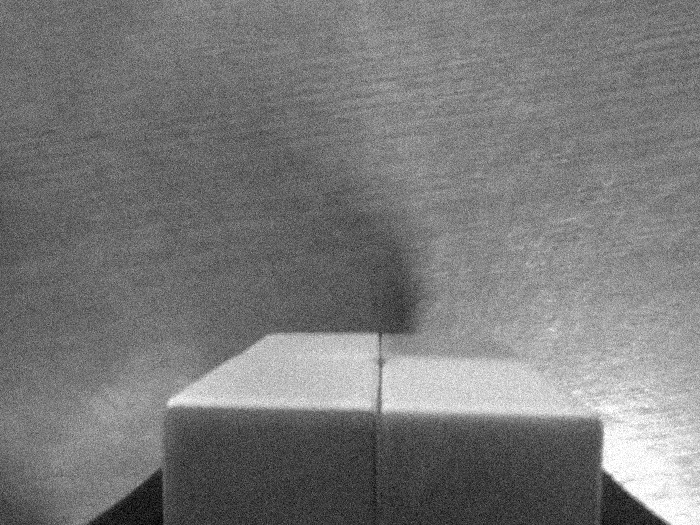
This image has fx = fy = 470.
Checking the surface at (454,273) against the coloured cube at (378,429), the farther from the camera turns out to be the surface at (454,273).
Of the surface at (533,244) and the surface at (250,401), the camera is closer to the surface at (250,401).
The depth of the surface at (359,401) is 62 millimetres.
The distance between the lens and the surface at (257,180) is 133 millimetres.
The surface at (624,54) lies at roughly 126 millimetres from the camera.
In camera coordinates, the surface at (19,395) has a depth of 139 millimetres.
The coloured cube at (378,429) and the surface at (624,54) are 126 millimetres apart.
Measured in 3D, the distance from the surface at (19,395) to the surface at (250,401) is 115 millimetres.
